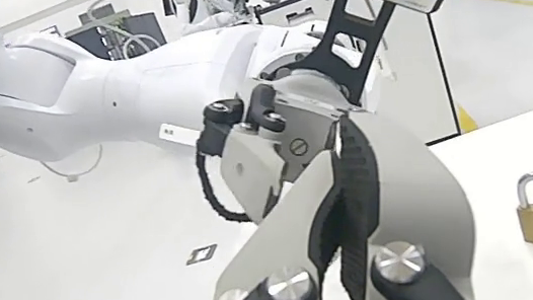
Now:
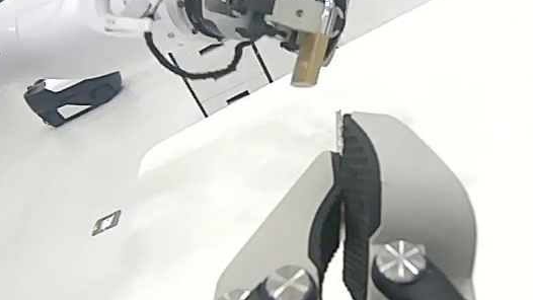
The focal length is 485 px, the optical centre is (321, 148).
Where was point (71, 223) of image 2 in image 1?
[171, 250]
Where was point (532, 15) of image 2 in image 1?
out of view
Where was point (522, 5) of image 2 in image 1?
out of view
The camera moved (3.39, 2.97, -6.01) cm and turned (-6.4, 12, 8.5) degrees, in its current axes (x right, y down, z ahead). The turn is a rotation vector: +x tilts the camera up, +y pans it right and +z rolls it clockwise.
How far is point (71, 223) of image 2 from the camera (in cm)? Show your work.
In image 1: (171, 250)
Lens distortion: too large to triangulate
Depth by eye ≈ 262.9 cm
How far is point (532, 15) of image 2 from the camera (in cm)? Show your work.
In image 1: out of view, so can't triangulate
Depth by eye ≈ 56.5 cm
